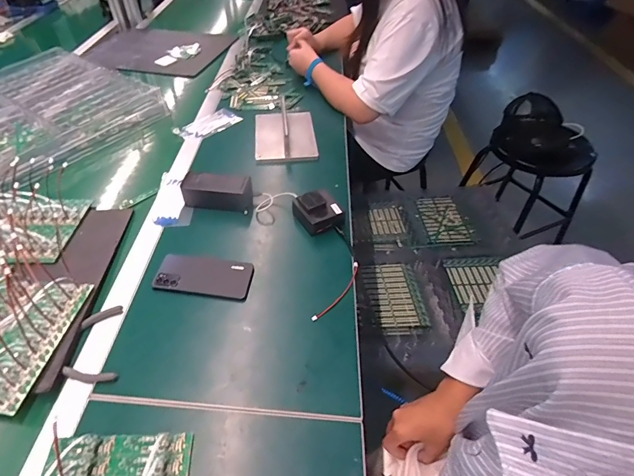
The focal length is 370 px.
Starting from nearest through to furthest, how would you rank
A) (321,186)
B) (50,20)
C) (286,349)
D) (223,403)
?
(223,403) → (286,349) → (321,186) → (50,20)

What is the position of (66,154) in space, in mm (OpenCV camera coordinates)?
(-582, -195, 805)

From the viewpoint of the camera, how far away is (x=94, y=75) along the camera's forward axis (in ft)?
3.308

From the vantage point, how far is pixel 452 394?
473mm

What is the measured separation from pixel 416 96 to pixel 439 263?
1.437 ft

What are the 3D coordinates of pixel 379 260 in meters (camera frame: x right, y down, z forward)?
(0.165, 0.063, 1.037)

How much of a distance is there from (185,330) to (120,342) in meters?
0.092

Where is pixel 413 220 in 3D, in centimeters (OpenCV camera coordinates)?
(28.1, -5.2, 114.3)

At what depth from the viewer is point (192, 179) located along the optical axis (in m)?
0.682

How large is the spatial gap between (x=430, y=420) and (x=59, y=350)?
1.637 ft

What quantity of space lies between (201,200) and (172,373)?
32.7 centimetres

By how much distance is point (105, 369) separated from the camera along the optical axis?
47.3cm

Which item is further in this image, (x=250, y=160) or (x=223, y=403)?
(x=250, y=160)

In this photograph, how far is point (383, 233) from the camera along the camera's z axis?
1.109 m

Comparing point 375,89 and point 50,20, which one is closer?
point 375,89

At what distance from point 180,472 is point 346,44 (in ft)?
4.051

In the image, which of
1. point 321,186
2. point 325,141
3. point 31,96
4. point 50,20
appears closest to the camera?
point 321,186

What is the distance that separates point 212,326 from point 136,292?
140mm

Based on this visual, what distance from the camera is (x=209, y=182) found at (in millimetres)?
684

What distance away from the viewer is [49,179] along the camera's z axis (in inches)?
23.82

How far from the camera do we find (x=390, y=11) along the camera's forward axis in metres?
0.889

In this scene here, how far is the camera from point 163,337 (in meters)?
0.519

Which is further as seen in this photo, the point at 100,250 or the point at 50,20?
the point at 50,20
